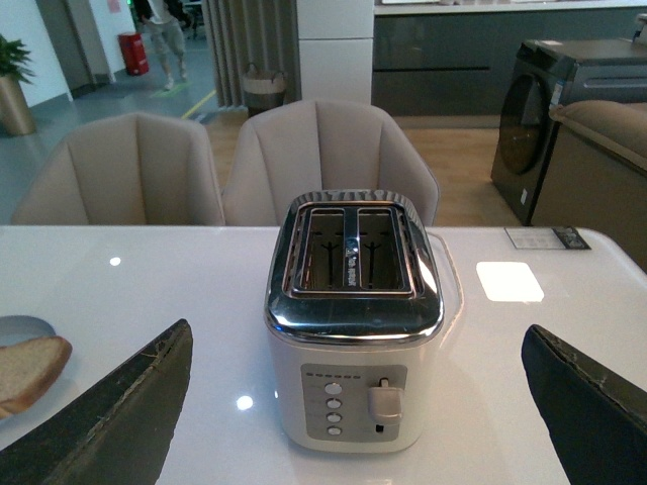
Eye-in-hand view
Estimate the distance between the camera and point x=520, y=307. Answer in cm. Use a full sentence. The depth at point x=520, y=307 is 59.8cm.
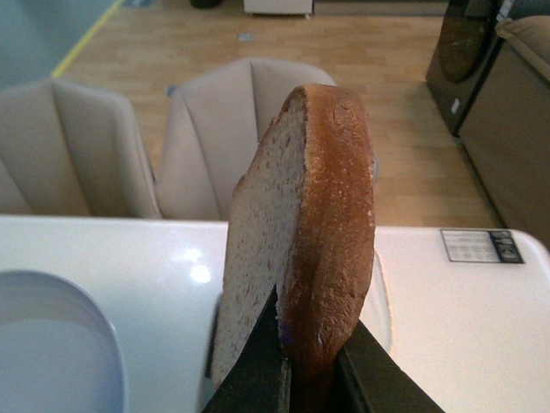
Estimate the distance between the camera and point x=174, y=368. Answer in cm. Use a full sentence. The depth at point x=174, y=368 is 50.4cm.
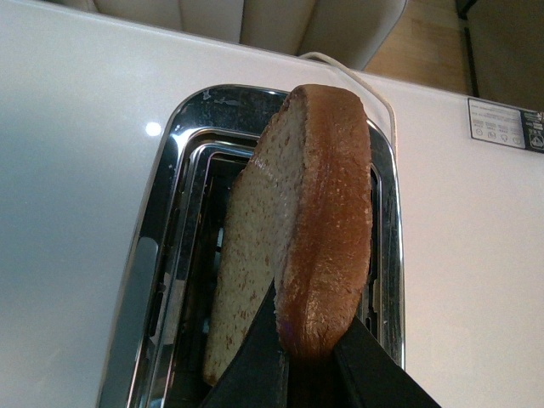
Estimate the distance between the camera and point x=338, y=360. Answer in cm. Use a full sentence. The depth at point x=338, y=360 is 6.7cm.
